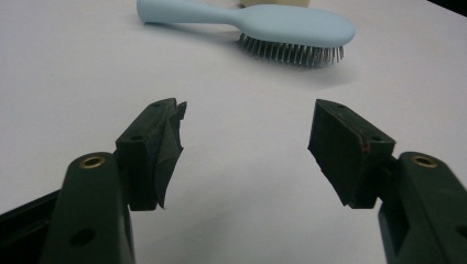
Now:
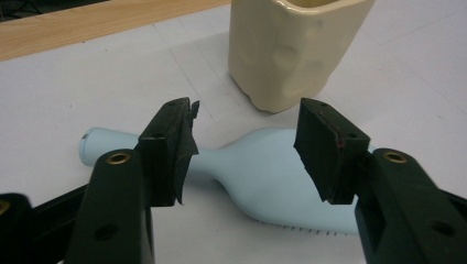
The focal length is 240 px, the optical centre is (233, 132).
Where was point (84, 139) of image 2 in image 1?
out of view
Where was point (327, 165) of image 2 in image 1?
on the gripper
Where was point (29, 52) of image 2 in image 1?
out of view
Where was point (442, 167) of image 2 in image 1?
[391, 61]
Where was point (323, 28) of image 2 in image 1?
out of view
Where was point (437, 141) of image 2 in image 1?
[388, 51]
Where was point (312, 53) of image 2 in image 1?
out of view
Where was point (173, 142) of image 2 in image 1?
on the gripper
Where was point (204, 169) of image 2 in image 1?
[222, 16]
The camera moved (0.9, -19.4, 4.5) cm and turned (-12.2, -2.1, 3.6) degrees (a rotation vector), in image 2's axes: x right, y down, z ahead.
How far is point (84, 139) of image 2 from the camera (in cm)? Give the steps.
Match in image 1: out of view, so can't triangulate
Depth by eye ~ 17.0 cm
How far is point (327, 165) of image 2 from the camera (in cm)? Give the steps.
Match in image 1: it moves with the camera, so can't triangulate
Depth by eye ~ 8.7 cm
